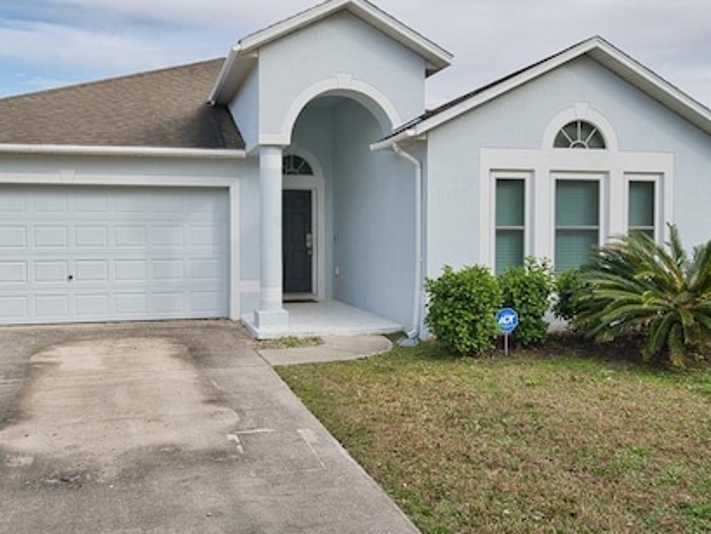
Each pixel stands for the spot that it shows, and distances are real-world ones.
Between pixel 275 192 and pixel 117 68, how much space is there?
42.4 feet

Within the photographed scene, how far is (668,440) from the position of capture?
5.27 m

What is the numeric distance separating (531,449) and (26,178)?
8.68 m

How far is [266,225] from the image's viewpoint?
31.9 ft

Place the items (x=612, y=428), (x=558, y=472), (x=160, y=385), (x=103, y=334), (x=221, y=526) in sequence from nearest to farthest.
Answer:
1. (x=221, y=526)
2. (x=558, y=472)
3. (x=612, y=428)
4. (x=160, y=385)
5. (x=103, y=334)

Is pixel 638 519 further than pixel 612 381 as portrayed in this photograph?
No

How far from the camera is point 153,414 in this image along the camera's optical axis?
18.4ft

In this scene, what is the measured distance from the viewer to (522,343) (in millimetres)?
8599

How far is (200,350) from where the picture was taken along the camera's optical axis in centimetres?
839

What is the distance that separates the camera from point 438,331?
815 centimetres

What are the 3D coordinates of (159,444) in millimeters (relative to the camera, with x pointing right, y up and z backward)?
(-1511, -1360, -4882)

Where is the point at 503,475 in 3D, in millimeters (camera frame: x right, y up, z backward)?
(964, -1376, -4442)

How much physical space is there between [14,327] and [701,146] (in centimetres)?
1106

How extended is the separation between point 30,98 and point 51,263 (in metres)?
3.56

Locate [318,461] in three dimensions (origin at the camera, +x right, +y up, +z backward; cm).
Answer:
(-27, -138, -464)

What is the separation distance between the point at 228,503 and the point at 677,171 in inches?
353

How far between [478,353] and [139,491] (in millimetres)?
5056

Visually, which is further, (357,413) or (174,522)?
(357,413)

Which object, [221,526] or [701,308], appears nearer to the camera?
[221,526]

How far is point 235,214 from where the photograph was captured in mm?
10959

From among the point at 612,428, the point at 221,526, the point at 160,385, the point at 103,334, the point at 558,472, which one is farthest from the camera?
the point at 103,334

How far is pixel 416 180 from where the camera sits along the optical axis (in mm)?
9442

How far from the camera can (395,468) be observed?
4549mm
